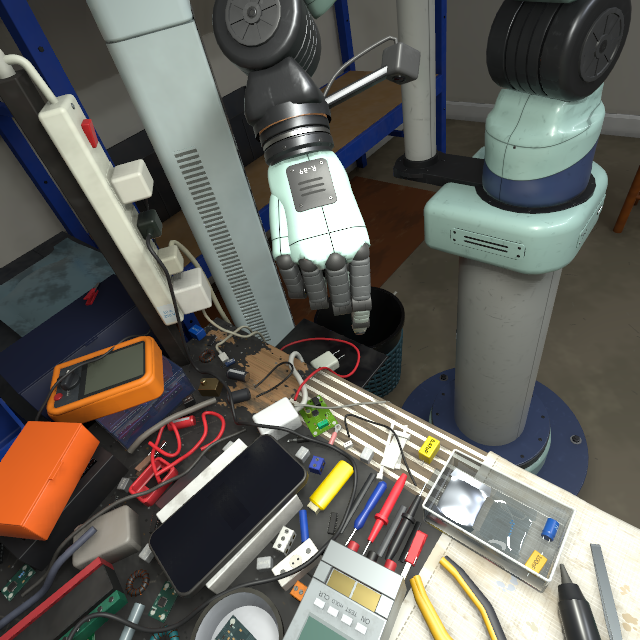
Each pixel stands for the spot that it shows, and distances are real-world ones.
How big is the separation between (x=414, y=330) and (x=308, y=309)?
0.421 m

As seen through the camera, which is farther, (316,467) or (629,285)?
(629,285)

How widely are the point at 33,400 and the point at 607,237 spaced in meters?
1.908

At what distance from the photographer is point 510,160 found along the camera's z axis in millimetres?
604

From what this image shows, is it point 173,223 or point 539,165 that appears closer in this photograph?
point 539,165

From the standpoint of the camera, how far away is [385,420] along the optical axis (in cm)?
54.0

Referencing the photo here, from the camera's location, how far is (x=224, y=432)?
0.574 metres

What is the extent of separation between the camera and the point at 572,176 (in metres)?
0.598

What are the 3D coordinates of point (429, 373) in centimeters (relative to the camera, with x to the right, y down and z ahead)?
(34.9, 17.0, 143.4)

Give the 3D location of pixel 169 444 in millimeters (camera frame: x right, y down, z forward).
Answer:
(-193, 160, 577)

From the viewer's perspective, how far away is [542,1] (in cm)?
49.9

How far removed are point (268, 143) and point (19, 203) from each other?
1301 mm

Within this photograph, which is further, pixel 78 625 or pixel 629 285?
pixel 629 285

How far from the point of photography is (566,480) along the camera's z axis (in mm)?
1082

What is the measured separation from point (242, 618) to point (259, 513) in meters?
0.092

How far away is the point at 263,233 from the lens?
751 millimetres

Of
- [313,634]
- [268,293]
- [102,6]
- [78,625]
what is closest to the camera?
[313,634]

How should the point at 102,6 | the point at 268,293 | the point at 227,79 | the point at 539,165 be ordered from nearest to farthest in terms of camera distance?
the point at 102,6, the point at 539,165, the point at 268,293, the point at 227,79

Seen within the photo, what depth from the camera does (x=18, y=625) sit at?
1.405ft

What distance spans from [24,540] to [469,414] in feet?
2.836

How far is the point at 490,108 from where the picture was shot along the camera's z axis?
252.9cm

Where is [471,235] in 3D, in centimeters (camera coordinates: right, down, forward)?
(22.6, -12.6, 67.2)

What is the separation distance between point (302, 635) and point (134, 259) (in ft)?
1.372
